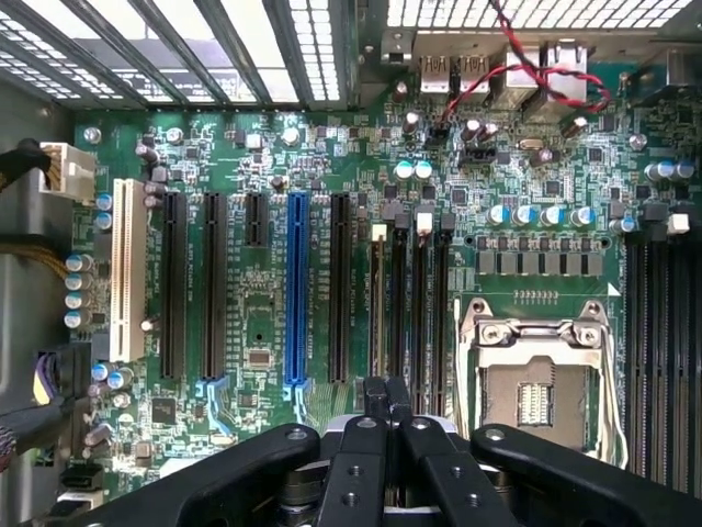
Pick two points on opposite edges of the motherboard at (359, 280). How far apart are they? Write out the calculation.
Real size ~ 27.0 cm
Edges: (67, 300), (624, 262)
Apparent size = sqrt((624 - 67)**2 + (300 - 262)**2) = 558 px
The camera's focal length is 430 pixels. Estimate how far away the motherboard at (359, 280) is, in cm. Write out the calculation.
Depth = focal length * real size / apparent size = 430 * 27.0 / 558 = 20.8 cm
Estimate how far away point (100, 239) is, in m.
0.210
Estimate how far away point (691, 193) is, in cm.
20.9
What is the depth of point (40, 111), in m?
0.201
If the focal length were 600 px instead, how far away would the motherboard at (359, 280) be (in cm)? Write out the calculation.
Depth = focal length * real size / apparent size = 600 * 27.0 / 558 = 29.0 cm
